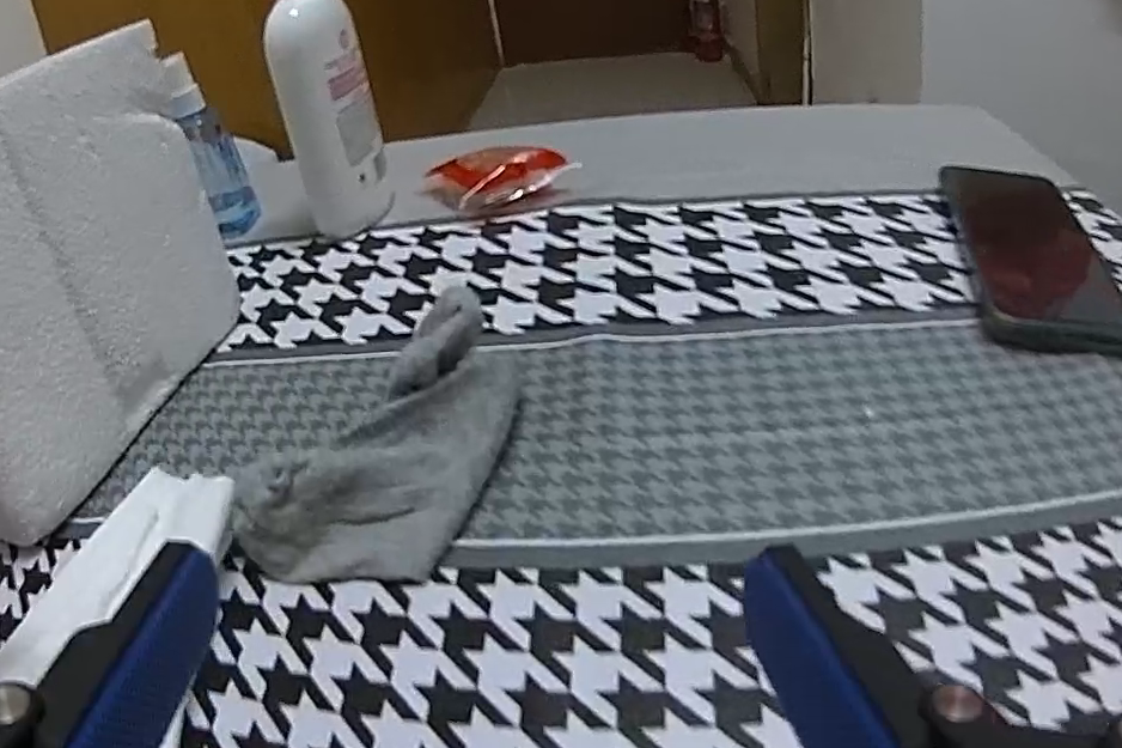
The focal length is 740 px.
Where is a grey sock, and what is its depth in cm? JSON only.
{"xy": [372, 505], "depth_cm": 22.6}
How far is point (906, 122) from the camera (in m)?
0.443
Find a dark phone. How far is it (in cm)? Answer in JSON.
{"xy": [1050, 295], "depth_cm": 24.1}
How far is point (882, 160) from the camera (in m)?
0.395
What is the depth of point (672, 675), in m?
0.171
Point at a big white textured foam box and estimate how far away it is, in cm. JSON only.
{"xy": [7, 278], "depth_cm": 22.7}
